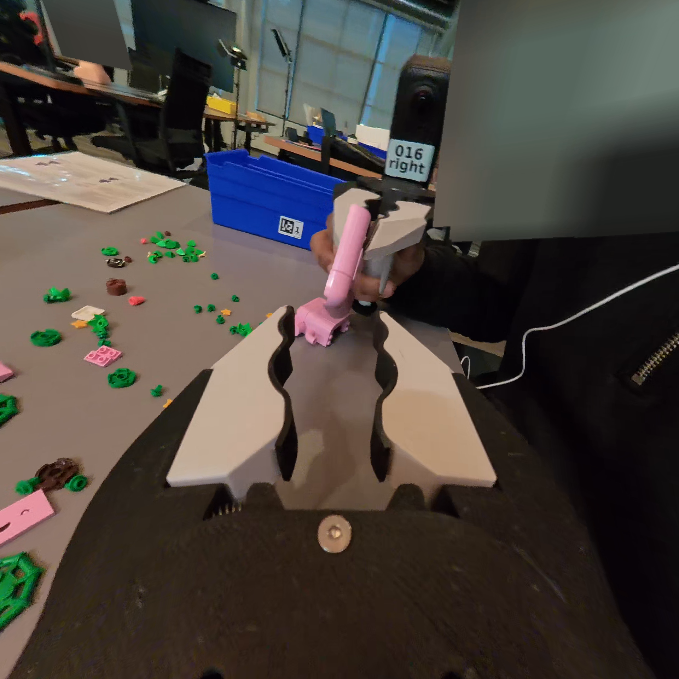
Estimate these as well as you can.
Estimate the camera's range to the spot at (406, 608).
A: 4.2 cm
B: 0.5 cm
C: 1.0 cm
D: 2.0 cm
A
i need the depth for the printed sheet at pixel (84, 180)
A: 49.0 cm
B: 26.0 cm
A
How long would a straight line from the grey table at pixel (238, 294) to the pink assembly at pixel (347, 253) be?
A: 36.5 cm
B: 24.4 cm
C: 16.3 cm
B
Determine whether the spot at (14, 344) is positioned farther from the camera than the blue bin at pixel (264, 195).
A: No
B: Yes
A
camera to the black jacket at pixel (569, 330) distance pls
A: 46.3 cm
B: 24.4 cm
B
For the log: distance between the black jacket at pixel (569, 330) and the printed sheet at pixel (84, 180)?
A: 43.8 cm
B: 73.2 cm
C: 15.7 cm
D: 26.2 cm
B
